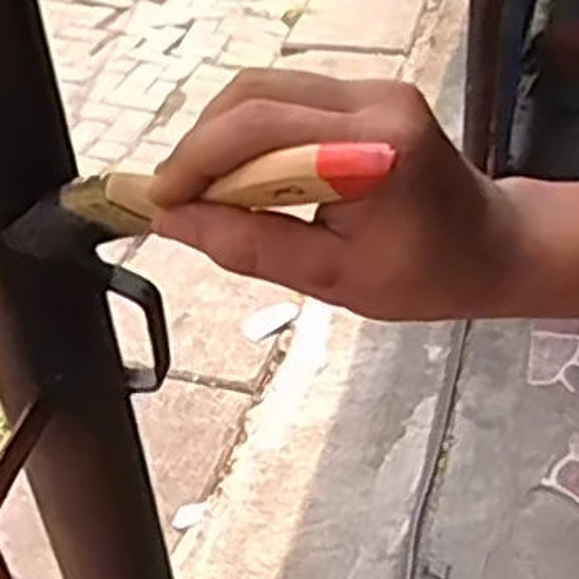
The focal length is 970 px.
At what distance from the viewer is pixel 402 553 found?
5.183ft

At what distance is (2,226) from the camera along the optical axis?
1.229 ft

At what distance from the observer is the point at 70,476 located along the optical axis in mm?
488

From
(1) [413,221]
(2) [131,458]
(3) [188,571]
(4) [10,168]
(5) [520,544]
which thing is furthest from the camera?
(3) [188,571]

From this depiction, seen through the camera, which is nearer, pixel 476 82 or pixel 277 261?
pixel 277 261

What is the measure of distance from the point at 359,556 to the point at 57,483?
1.25m

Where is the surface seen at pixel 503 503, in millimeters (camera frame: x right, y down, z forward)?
(370, 370, 1644)

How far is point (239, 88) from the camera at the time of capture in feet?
0.98

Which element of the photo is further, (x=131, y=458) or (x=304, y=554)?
(x=304, y=554)

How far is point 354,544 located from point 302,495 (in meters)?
0.18

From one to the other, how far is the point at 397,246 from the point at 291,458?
166.0 cm

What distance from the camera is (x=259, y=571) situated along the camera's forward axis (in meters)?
1.72

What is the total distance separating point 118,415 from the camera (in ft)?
1.60

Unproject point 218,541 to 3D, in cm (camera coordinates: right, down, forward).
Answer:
(-13.1, 46.9, 182.1)

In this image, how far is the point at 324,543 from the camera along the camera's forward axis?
1.73m

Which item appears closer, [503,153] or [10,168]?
[10,168]

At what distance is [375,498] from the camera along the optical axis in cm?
175.6

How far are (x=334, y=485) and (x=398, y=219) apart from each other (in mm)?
1585

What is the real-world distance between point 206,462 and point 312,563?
456mm

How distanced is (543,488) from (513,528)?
3.77 inches

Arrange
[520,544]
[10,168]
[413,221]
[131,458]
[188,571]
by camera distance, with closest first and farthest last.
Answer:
[413,221] < [10,168] < [131,458] < [520,544] < [188,571]

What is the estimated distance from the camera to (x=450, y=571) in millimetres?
1560

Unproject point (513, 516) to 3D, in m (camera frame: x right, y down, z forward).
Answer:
(0.382, 0.388, 1.622)
